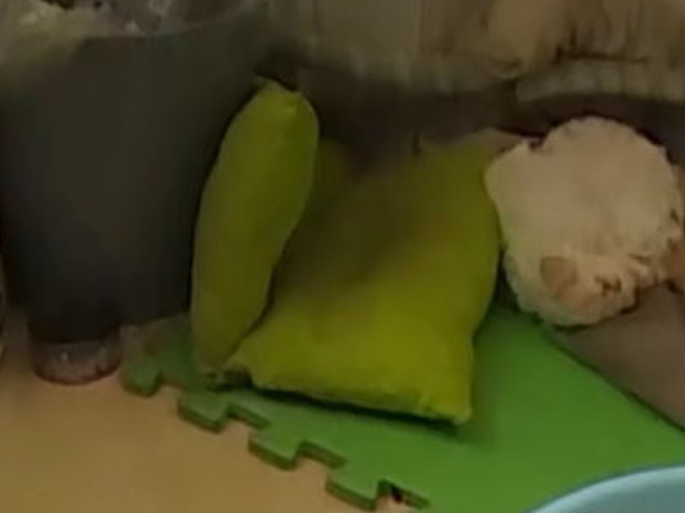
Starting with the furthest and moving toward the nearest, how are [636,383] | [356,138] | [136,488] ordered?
[356,138] > [636,383] > [136,488]

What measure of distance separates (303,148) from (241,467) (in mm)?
221

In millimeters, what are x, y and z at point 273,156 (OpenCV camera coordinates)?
(-47, -68, 879)

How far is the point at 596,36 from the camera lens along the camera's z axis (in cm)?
121.2

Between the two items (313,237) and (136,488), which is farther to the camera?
(313,237)

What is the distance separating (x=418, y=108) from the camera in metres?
1.196

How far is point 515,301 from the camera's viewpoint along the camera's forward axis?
3.452 feet

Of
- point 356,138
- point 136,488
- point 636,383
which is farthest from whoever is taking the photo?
point 356,138

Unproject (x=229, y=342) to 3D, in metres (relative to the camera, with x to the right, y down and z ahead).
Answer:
(-0.080, 0.061, 0.910)

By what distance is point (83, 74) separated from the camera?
854 millimetres

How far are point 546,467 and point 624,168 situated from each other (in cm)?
31.0

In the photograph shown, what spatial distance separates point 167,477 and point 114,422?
0.234 ft

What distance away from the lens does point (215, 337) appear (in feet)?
2.989

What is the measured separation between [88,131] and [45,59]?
0.220ft

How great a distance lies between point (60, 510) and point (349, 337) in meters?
0.220

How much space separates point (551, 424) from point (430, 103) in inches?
16.12

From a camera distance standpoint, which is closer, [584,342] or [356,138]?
[584,342]

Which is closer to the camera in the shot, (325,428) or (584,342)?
(325,428)

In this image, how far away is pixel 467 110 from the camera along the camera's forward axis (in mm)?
1206

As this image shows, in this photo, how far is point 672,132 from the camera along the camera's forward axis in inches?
48.26

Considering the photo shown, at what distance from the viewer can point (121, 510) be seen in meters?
0.827

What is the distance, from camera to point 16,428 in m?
0.883

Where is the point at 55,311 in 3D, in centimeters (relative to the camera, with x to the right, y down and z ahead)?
(-22.3, 4.3, 100.3)
